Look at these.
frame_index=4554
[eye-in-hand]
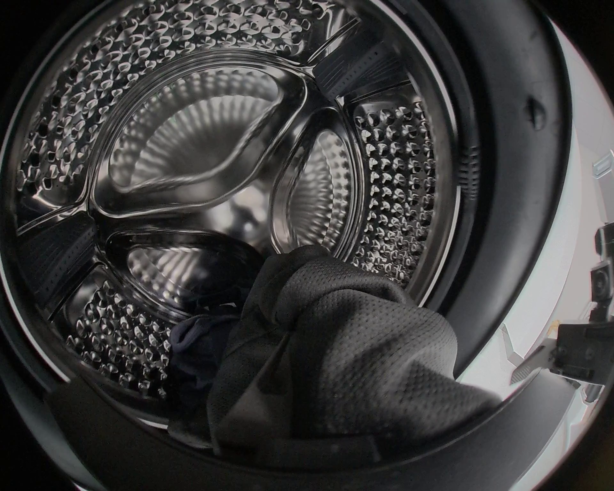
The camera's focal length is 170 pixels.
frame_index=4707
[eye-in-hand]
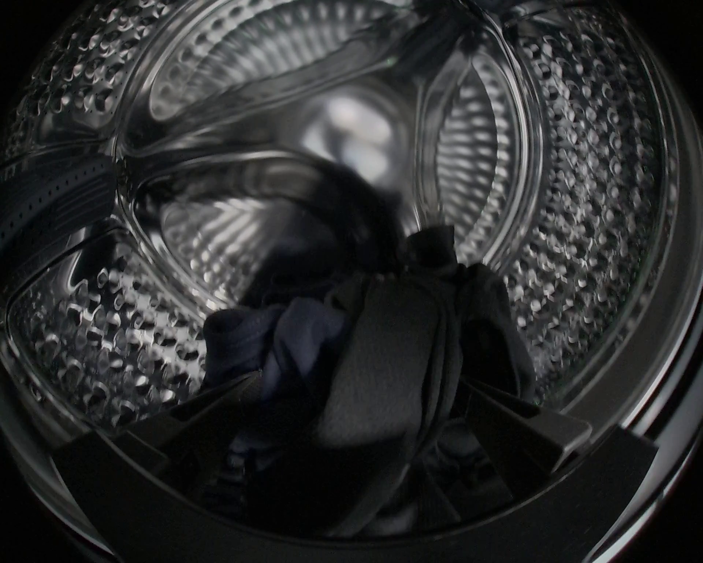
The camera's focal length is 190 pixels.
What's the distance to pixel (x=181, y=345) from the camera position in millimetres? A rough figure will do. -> 141 mm
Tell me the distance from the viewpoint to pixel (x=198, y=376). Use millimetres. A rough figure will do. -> 138 mm
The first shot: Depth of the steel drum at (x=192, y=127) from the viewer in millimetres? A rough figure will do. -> 179 mm
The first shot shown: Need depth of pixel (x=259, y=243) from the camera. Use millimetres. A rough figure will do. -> 252 mm
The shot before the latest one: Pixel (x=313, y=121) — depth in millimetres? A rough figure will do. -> 243 mm
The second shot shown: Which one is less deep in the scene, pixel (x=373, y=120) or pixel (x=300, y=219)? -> pixel (x=373, y=120)
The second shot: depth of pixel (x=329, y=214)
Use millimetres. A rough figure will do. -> 166 mm
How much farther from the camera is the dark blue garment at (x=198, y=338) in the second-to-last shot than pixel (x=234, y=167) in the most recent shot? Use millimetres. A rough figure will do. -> 21 mm
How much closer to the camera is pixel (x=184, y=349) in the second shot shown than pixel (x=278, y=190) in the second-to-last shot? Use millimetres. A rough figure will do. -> 101 mm
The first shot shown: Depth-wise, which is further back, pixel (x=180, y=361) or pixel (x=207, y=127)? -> pixel (x=207, y=127)
